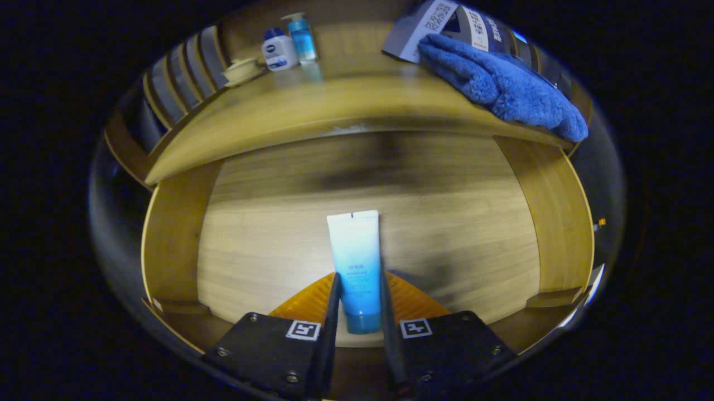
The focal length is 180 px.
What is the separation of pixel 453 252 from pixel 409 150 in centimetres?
16.4

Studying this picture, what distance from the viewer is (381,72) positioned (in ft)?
0.47

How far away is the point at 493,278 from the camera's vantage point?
15.3cm

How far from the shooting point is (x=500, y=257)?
6.40 inches

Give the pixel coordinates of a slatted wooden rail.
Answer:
(183, 72)

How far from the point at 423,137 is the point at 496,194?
14.4 cm

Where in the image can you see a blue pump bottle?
[302,36]

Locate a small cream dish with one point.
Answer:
(241,71)

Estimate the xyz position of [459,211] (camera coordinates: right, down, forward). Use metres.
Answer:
(0.115, 0.005, 0.194)

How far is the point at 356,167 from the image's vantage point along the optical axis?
0.755 feet

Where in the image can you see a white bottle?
(279, 51)

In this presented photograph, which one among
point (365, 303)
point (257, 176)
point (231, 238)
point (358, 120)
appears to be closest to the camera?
point (358, 120)

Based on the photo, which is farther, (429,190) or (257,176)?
(257,176)

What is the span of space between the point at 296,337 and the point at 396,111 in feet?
0.48

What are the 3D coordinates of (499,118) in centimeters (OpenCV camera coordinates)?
(10.4, -7.8, 9.2)

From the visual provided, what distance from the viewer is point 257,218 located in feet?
0.68

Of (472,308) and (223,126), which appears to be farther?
(472,308)

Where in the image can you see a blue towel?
(502,83)

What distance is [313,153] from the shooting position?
0.25m

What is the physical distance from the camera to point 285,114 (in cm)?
10.7

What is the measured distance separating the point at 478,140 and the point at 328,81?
0.26m

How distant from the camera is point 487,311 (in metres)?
0.14

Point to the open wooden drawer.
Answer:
(167, 234)
